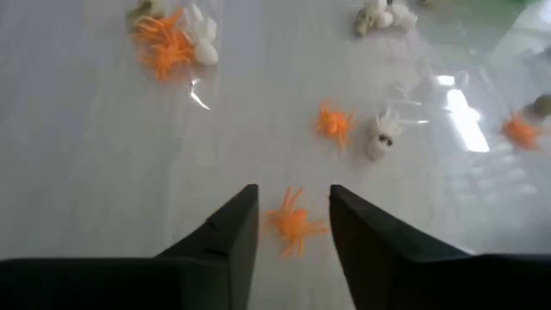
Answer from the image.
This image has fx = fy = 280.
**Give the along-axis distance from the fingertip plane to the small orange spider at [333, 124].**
The small orange spider at [333, 124]: 6.4 cm.

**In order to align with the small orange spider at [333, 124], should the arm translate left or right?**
I'd say right.

